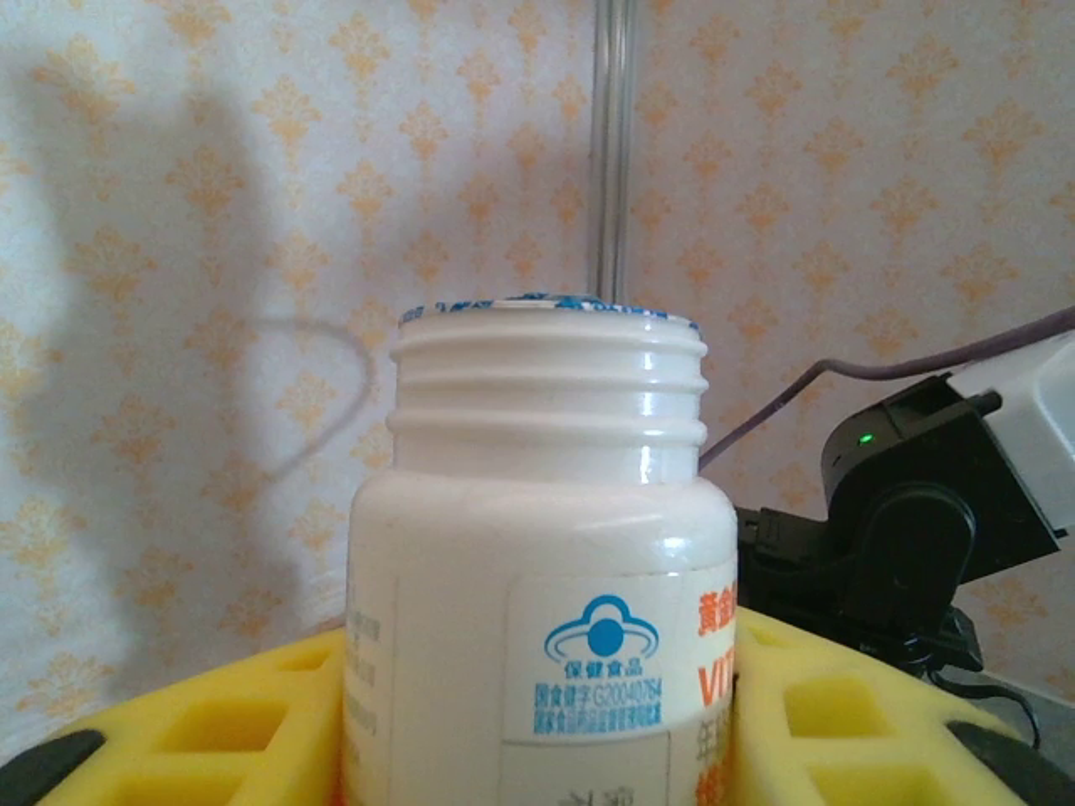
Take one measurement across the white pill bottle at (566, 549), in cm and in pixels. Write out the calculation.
Real size: about 4.0 cm
Edge pixels: (350, 549), (734, 549)
Apparent size = 734 - 350 = 384 px
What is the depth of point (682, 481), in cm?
6.9
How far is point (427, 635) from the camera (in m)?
0.060
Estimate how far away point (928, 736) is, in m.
0.065
